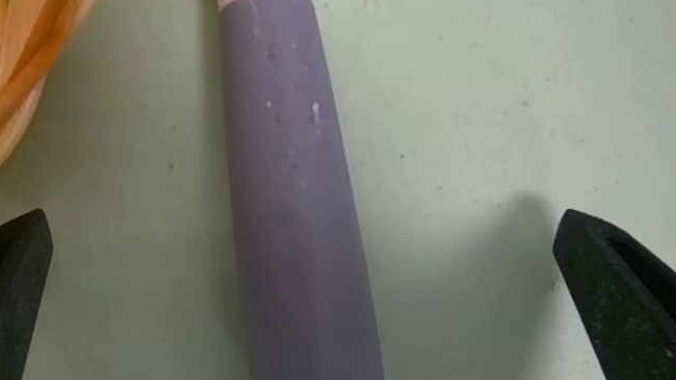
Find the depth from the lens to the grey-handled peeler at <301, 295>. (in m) Looks like 0.115 m.
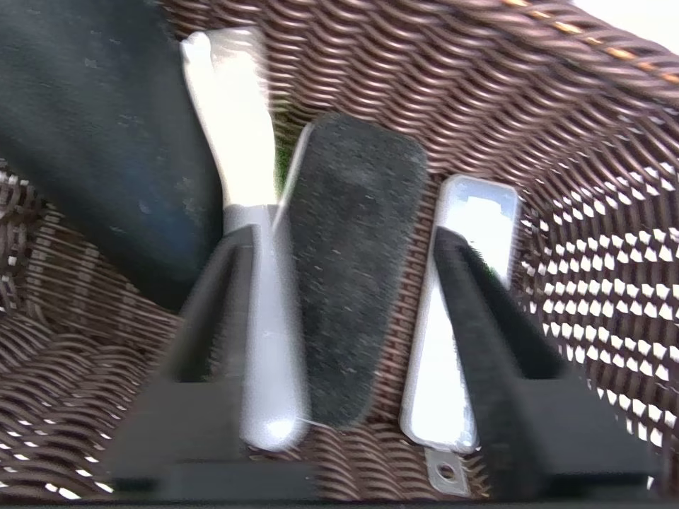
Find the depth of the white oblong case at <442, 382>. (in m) Looks like 0.218 m.
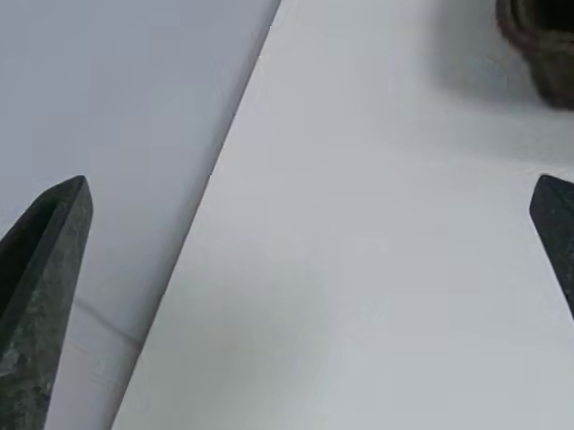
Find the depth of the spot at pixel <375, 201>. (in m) Looks like 0.452 m.
